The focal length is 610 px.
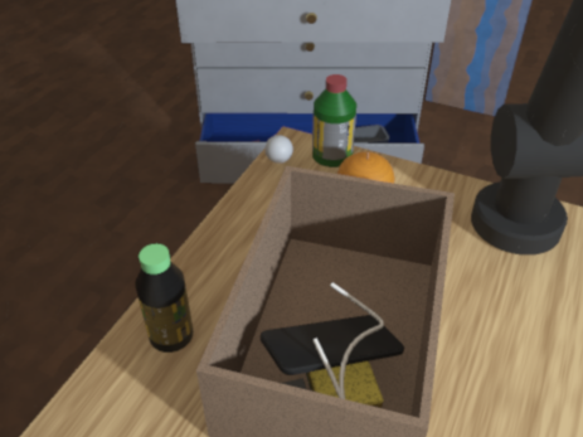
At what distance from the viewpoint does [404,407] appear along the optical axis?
64.4 centimetres

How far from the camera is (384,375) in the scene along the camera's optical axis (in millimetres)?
671

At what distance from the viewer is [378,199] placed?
2.420 ft

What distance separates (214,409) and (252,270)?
5.71 inches

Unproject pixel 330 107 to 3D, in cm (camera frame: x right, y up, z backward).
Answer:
(5.5, 15.9, -87.5)

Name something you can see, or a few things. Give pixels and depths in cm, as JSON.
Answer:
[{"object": "phone", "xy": [333, 343], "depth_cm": 63.5}, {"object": "ball", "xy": [278, 149], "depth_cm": 91.7}]

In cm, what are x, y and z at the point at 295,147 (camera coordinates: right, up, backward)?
(0.6, 11.3, -97.6)

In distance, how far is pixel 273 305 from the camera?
740 mm

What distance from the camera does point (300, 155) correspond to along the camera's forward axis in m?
0.962

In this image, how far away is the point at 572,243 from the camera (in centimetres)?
82.2

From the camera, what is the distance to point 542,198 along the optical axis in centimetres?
76.8

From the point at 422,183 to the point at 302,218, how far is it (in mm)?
221

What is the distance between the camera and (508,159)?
2.406 ft
